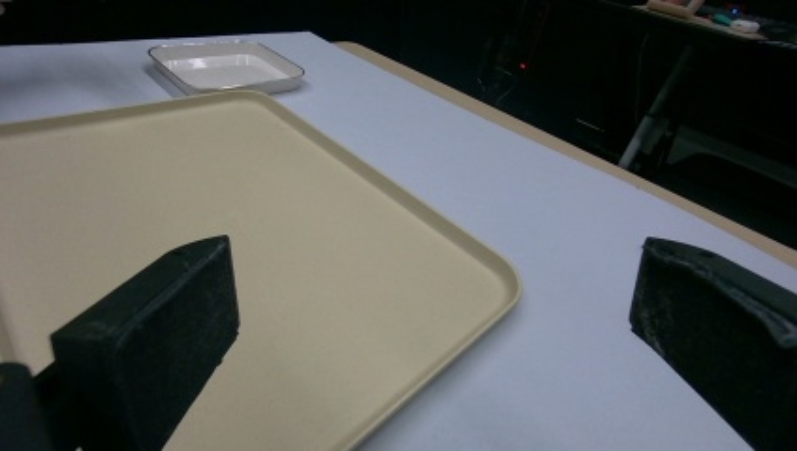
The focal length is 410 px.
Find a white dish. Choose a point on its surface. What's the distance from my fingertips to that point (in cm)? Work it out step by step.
Where the fingertips would meet: pixel (430, 249), depth ≈ 11.2 cm
White dish: pixel (215, 66), depth ≈ 53.7 cm
Ahead = object depth - fingertip depth = 53.7 - 11.2 = 42.5 cm
Right of the fingertips ≈ -25.0 cm
Down from the fingertips ≈ -21.6 cm
Total distance = √(ahead² + right² + down²) = √(42.5² + (-25.0)² + (-21.6)²) = 53.8 cm
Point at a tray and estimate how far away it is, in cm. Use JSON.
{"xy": [375, 288], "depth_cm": 27.1}
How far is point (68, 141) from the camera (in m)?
0.344
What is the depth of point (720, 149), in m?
1.185
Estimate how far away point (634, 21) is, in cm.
115.4
